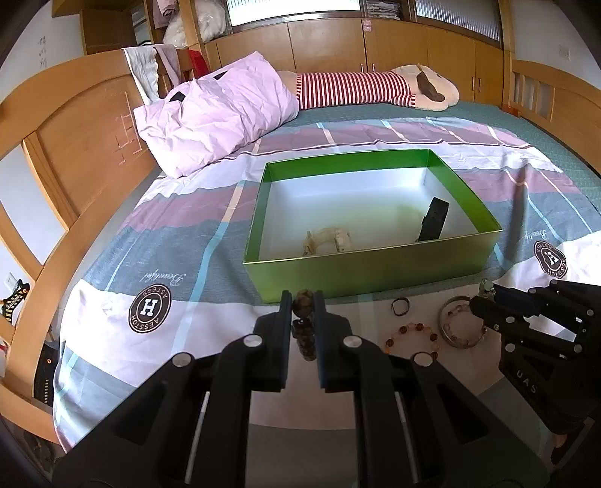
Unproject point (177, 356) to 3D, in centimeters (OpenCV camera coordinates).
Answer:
(-4.3, 4.1, 6.5)

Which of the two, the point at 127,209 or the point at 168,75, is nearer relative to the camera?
the point at 127,209

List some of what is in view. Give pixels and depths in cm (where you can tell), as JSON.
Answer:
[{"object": "wooden headboard", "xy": [75, 124]}, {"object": "pink pillow", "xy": [217, 112], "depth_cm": 54.4}]

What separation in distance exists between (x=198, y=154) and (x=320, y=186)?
36.9 centimetres

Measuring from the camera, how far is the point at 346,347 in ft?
0.244

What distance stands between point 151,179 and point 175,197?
23.2 centimetres

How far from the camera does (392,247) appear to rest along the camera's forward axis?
189mm

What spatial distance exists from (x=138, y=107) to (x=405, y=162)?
2.425 feet

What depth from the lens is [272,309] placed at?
244mm

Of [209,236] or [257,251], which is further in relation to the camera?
[209,236]

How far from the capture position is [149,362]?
20.3 centimetres

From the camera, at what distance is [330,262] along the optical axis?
200mm

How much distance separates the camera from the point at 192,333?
230mm

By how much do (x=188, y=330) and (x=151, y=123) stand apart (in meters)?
0.581

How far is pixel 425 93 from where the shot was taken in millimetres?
747

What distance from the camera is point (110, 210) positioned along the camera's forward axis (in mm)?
426

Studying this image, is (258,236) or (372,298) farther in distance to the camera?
(258,236)

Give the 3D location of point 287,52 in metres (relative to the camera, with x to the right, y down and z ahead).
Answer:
(-0.063, -0.947, 0.892)
